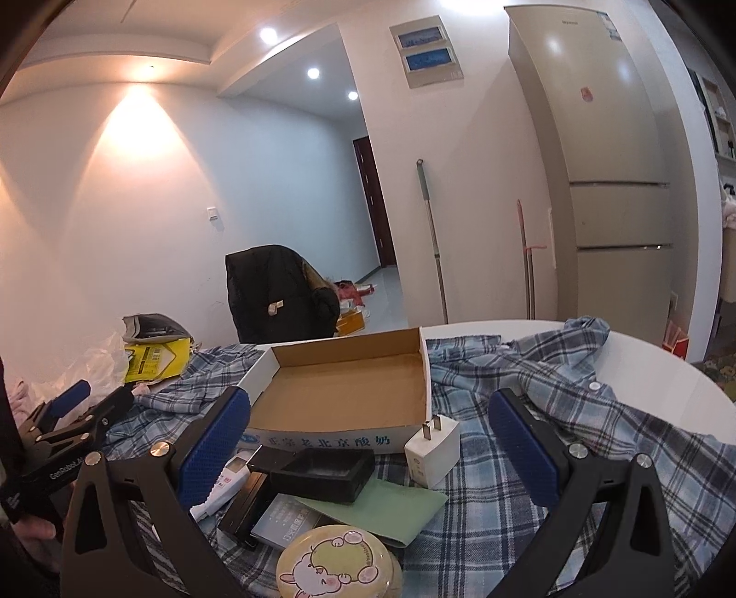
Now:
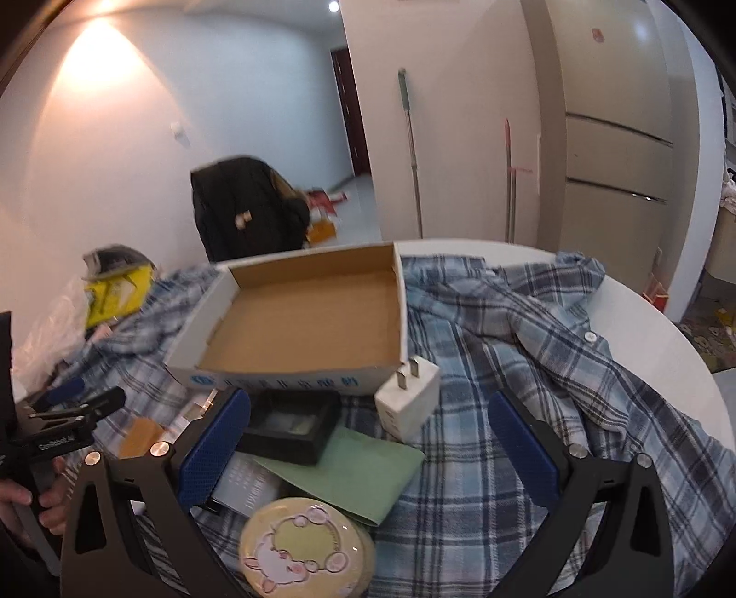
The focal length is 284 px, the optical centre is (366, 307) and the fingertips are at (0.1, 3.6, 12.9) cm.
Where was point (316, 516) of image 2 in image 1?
[352, 537]
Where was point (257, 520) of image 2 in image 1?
[296, 544]
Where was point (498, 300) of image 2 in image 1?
[510, 368]
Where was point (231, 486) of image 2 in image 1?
[270, 524]
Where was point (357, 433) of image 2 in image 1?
[388, 482]
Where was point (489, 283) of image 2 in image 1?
[504, 355]
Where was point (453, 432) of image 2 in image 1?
[473, 479]
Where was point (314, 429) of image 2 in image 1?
[351, 474]
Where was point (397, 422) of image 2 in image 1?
[423, 468]
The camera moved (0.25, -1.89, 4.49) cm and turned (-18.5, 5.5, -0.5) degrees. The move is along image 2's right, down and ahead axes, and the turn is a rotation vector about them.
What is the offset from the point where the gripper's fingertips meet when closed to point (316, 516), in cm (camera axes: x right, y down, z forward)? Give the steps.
In image 1: (352, 537)
Lens distortion: too large to triangulate
Estimated depth ≈ 11.5 cm
Right of the camera ≈ -2.6 cm
Down from the camera ≈ 10.8 cm
Offset = (right, down, depth) - fingertips = (-2.6, 10.8, 11.5) - (0.1, 3.6, 12.9) = (-2.7, 7.2, -1.4) cm
Between the fingers? no
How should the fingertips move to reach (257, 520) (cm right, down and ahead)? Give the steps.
In image 1: (296, 544)
Lens distortion: large, but it mostly cancels out here
Corrected for the turn = (296, 544) rotated by (18.5, -5.5, 0.5) degrees = (280, 421)
Shift in y = 421 - 520 = -99 px
Pixels from centre = 421 - 307 = 114 px
Depth = (focal length * move down - pixels from centre * move ahead) / shift = (284 * (-1.89) - 114 * 4.49) / (-99) = (-536.76 - 511.86) / (-99) = -1048.62 / (-99) = 10.6 cm
Right of the camera ≈ -5.6 cm
Down from the camera ≈ 10.9 cm
Offset = (right, down, depth) - fingertips = (-5.6, 10.9, 10.6) - (0.1, 3.6, 12.9) = (-5.7, 7.3, -2.3) cm
Between the fingers? no
